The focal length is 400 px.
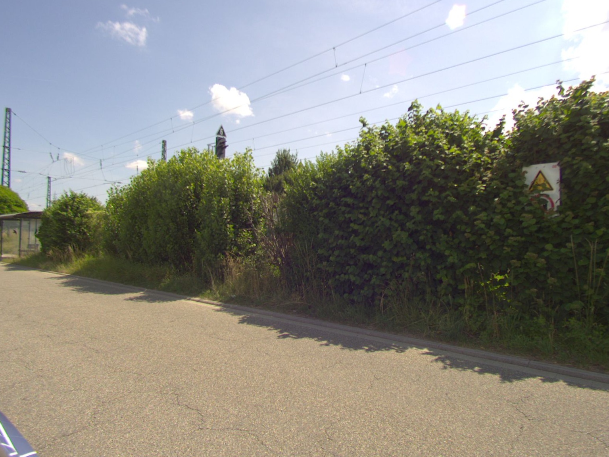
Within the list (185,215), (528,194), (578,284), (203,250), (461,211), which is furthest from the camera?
(185,215)

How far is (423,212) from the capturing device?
6574 millimetres

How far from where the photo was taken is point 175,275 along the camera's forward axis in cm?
1070

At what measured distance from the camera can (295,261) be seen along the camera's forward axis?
843cm

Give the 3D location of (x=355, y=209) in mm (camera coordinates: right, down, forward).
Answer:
(949, -351, 7293)

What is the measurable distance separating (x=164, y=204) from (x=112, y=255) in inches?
165

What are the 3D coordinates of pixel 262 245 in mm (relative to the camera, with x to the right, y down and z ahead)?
(-1060, 408, 9977)

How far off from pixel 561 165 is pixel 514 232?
105 centimetres

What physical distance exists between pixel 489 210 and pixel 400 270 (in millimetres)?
1604

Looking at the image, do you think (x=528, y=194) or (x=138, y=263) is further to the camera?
(x=138, y=263)

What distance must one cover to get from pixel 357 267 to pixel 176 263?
5848mm

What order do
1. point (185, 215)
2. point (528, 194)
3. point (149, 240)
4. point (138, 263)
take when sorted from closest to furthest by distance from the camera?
1. point (528, 194)
2. point (185, 215)
3. point (149, 240)
4. point (138, 263)

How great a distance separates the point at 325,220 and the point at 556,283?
3.96 meters

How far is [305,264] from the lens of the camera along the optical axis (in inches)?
315

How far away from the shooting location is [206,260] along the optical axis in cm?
961

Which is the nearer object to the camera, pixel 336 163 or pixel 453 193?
pixel 453 193

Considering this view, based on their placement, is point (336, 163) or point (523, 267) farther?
point (336, 163)

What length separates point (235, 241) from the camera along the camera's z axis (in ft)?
31.4

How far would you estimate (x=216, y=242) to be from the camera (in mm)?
9394

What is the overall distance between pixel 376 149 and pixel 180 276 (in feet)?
22.3

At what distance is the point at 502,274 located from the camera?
586cm

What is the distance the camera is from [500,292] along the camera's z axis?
5911mm

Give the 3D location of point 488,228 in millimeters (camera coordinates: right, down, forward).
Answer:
(2581, -6, 5497)
